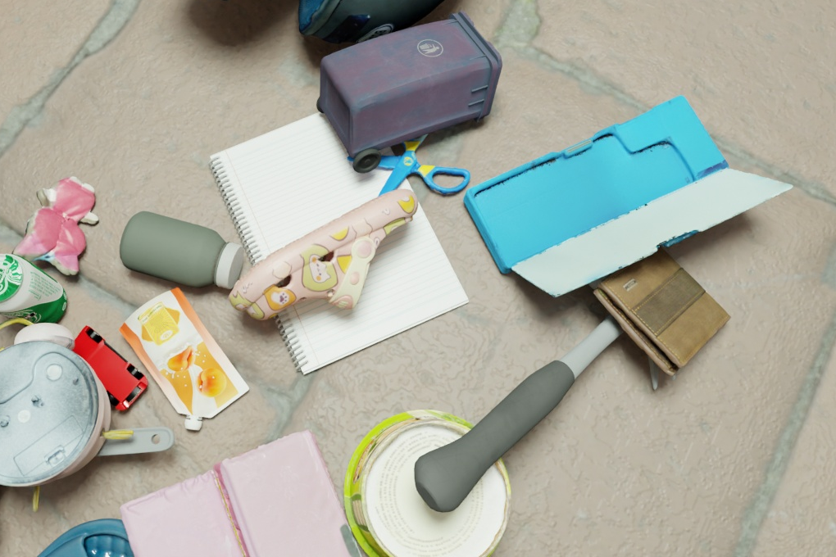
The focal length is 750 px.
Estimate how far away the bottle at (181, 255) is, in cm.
72.0
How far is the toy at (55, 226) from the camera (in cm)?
74.4
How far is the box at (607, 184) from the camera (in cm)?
71.3
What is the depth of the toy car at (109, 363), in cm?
70.9
